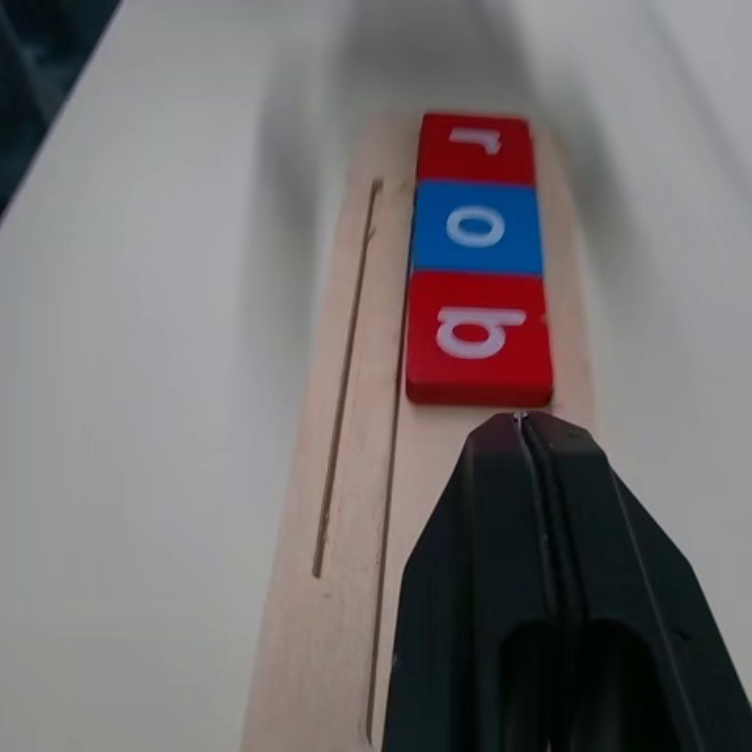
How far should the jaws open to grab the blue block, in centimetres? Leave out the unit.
3.1
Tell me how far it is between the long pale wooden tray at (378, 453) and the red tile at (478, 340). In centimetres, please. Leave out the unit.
3.2
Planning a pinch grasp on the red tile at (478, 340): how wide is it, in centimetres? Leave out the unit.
3.0
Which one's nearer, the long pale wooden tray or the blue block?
long pale wooden tray
